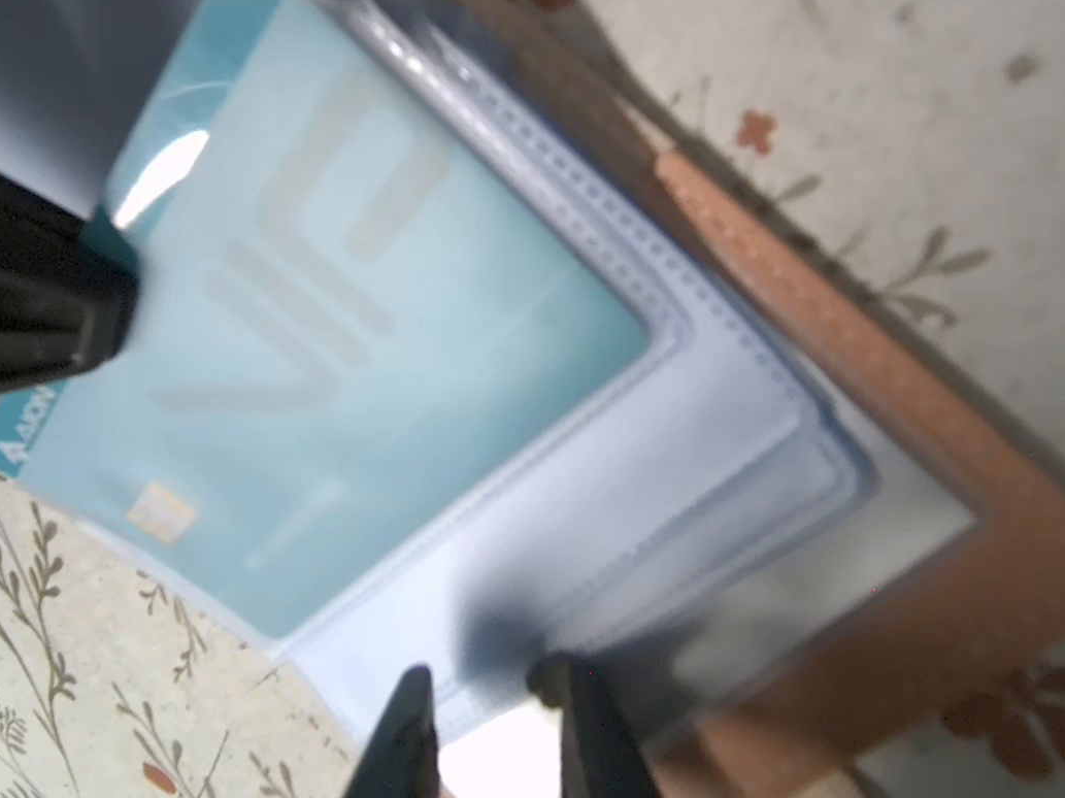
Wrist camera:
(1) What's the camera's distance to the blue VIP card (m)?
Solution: 0.079 meters
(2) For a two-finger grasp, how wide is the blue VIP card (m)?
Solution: 0.053 meters
